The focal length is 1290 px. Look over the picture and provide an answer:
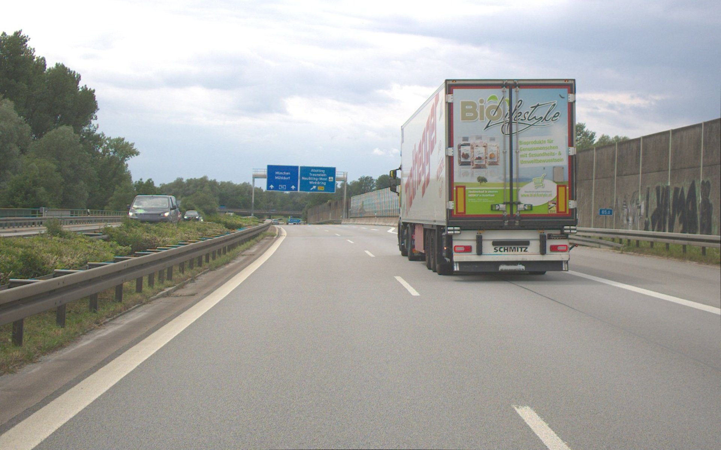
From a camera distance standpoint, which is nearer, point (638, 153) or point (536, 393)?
point (536, 393)

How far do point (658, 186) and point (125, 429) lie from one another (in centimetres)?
4143

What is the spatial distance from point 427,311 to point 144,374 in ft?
24.3

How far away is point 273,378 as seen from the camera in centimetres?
1131

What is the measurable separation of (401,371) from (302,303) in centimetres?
844

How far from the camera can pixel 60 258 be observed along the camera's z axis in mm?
15541

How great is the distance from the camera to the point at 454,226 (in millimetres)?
26903

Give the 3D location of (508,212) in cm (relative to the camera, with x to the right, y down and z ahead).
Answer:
(286, -15, 2452)

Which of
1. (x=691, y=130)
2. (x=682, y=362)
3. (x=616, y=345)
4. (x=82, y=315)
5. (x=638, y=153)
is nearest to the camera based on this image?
(x=682, y=362)

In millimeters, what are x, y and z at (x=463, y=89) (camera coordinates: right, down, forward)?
(1997, -2462, 24284)

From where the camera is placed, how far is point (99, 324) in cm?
1559

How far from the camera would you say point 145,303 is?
19403 mm

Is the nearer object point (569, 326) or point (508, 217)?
point (569, 326)

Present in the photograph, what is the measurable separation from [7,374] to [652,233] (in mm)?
32206

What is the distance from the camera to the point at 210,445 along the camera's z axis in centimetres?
820

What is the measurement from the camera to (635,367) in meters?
12.0

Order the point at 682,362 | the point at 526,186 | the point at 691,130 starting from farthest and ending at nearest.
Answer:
the point at 691,130 > the point at 526,186 > the point at 682,362

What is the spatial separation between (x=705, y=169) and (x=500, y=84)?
19.5 metres

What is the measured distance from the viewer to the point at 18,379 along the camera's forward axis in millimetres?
11295

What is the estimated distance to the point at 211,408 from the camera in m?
9.65

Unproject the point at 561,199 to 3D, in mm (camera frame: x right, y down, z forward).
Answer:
(3871, -394, 24460)

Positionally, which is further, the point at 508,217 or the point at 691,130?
the point at 691,130

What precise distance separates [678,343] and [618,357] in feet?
4.68
